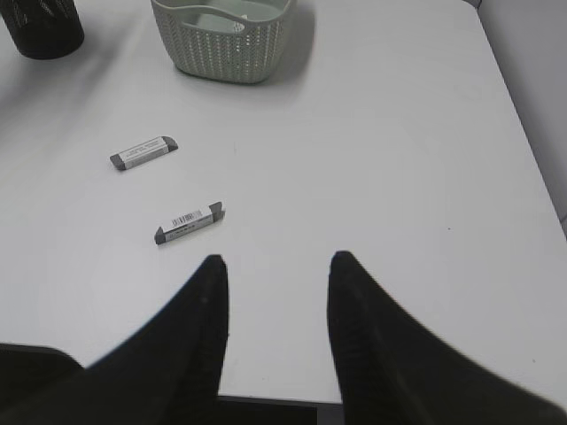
Depth comparison between the point at (488, 173) and the point at (324, 267): which is farther? Answer: My answer is the point at (488, 173).
Can you tell me whether the point at (265, 93) or the point at (419, 280) is closer to the camera? Answer: The point at (419, 280), it seems.
How far back from the lens is the point at (532, 361)? Answer: It's 34cm away.
I want to know how far the point at (436, 208) is from the camera. Answer: The point at (436, 208) sits about 42cm away.
Find the distance between the point at (142, 240) and the camera. Answer: It's about 38cm away.
Distance between the point at (488, 173) and the point at (324, 267) please Answer: 21cm or so.
